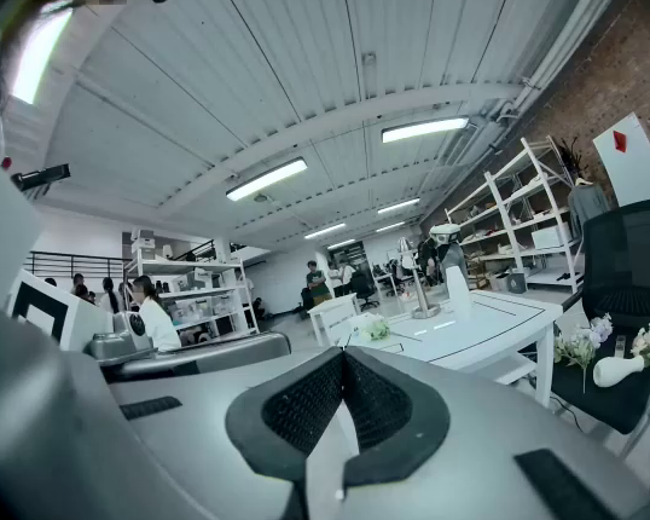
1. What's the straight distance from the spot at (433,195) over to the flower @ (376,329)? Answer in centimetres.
532.7 centimetres
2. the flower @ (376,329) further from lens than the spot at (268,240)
no
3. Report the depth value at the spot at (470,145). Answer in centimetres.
223.7 centimetres
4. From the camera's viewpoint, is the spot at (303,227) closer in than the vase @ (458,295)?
no
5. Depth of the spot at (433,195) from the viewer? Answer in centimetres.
460.3 centimetres
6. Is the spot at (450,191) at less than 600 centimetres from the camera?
yes
